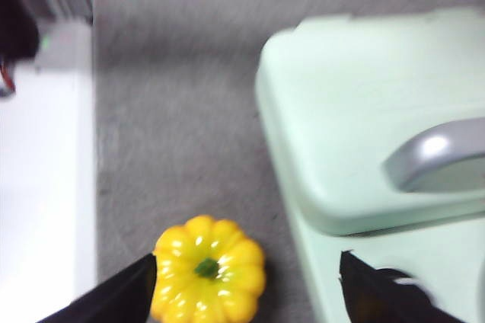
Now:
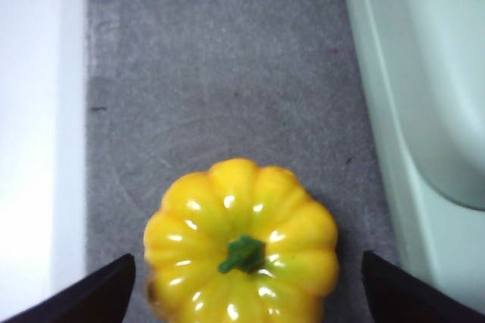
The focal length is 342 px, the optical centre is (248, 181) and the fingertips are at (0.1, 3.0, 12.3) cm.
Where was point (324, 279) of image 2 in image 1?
[257, 284]
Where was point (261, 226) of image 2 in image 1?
[218, 252]
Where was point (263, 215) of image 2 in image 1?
[219, 245]
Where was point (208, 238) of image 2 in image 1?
[186, 261]
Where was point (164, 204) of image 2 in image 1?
[159, 244]
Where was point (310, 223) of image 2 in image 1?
[246, 250]
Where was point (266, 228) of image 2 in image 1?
[222, 253]
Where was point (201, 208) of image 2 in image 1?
[181, 244]
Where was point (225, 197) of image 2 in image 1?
[195, 238]
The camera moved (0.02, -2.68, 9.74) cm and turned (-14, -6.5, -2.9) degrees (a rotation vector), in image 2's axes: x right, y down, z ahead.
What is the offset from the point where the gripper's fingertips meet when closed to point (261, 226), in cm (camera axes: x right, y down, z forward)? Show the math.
In image 1: (218, 252)
Lens distortion: small
Corrected for the turn = (218, 252) rotated by (14, 6.5, 2.9) degrees = (256, 167)
Shift in y = 167 - 226 = -59 px
Pixels from centre = 167 - 181 = -14 px
Depth = (focal length × move down - pixels from centre × move ahead) / shift = (342 × (-2.68) - (-14) × 9.74) / (-59) = (-916.56 - (-136.36)) / (-59) = -780.2 / (-59) = 13.2 cm
Right of the camera = (x - centre x) × depth / focal length = (261 - 248) × 13.2 / 342 = 0.5 cm
Down from the camera = (y - centre y) × depth / focal length = (226 - 181) × 13.2 / 342 = 1.7 cm
From the fingertips = (right, down, depth) - fingertips = (0.5, 1.7, 13.2) - (0.1, 3.0, 12.3) = (0.4, -1.3, 0.9) cm
Between the fingers? maybe
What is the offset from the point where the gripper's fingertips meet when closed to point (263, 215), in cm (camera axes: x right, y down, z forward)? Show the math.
In image 1: (219, 245)
Lens distortion: small
Corrected for the turn = (219, 245) rotated by (14, 6.5, 2.9) degrees = (257, 160)
Shift in y = 160 - 215 = -55 px
Pixels from centre = 160 - 181 = -21 px
Depth = (focal length × move down - pixels from centre × move ahead) / shift = (342 × (-2.68) - (-21) × 9.74) / (-55) = (-916.56 - (-204.54)) / (-55) = -712.02 / (-55) = 12.9 cm
Right of the camera = (x - centre x) × depth / focal length = (263 - 248) × 12.9 / 342 = 0.6 cm
Down from the camera = (y - centre y) × depth / focal length = (215 - 181) × 12.9 / 342 = 1.3 cm
From the fingertips = (right, down, depth) - fingertips = (0.6, 1.3, 12.9) - (0.1, 3.0, 12.3) = (0.5, -1.7, 0.6) cm
Between the fingers? maybe
